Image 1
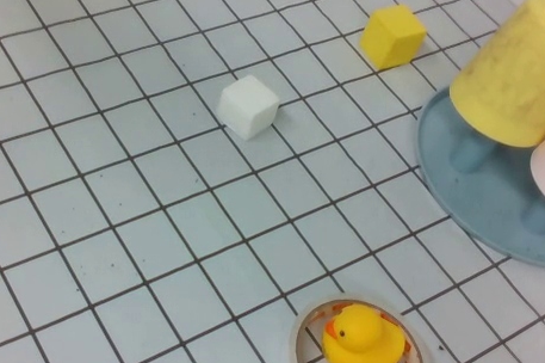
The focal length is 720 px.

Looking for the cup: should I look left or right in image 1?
Right
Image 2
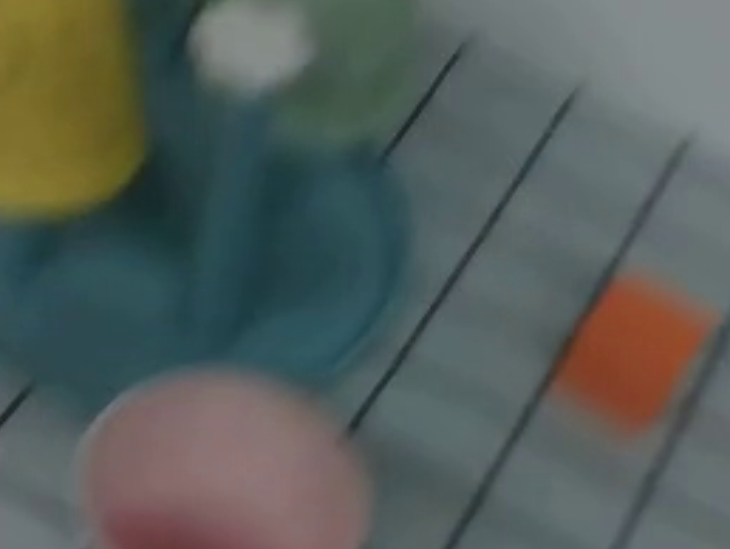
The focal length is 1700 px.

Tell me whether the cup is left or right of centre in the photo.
Left
